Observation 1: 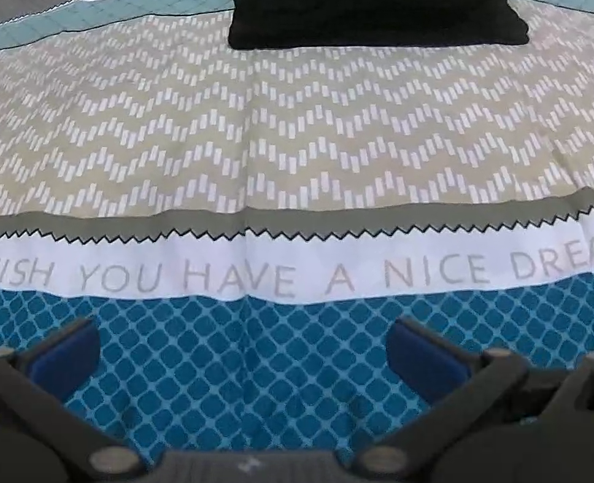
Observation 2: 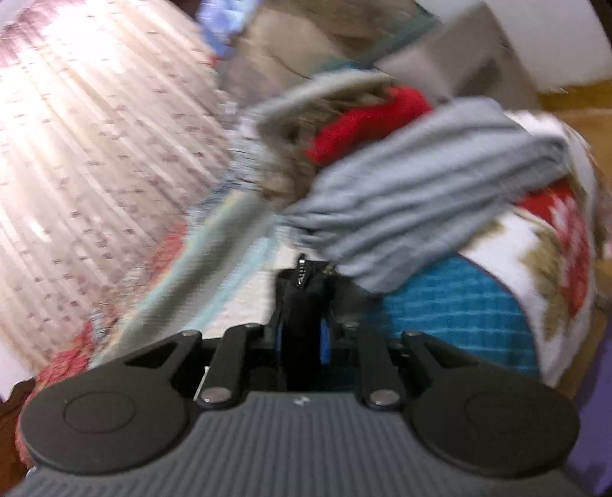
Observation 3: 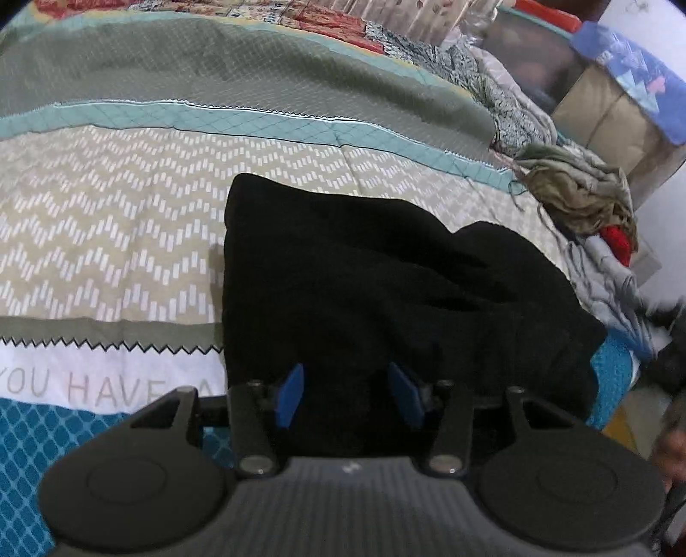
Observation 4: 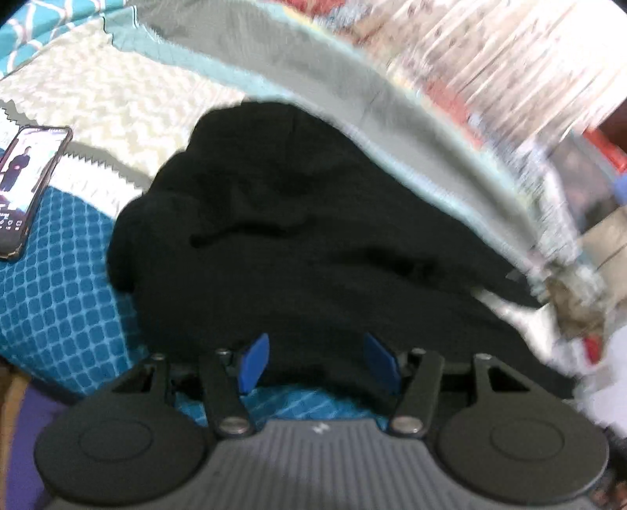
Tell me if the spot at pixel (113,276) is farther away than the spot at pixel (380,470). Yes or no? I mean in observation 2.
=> Yes
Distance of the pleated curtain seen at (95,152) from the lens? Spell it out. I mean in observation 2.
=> One hundred four centimetres
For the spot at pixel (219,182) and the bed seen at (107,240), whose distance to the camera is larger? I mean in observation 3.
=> The spot at pixel (219,182)
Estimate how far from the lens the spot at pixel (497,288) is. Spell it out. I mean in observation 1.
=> Twenty-four centimetres
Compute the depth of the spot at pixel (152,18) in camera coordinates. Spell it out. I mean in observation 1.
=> Forty-five centimetres
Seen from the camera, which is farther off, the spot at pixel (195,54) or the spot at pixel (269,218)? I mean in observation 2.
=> The spot at pixel (195,54)
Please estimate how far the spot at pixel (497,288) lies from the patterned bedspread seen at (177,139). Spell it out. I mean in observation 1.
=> Twenty-four centimetres
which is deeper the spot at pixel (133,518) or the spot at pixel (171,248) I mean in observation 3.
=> The spot at pixel (171,248)
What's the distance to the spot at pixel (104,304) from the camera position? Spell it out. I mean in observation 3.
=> Fifteen centimetres
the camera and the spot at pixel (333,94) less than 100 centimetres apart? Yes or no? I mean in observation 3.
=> Yes
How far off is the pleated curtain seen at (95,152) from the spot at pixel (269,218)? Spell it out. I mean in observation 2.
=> One hundred six centimetres
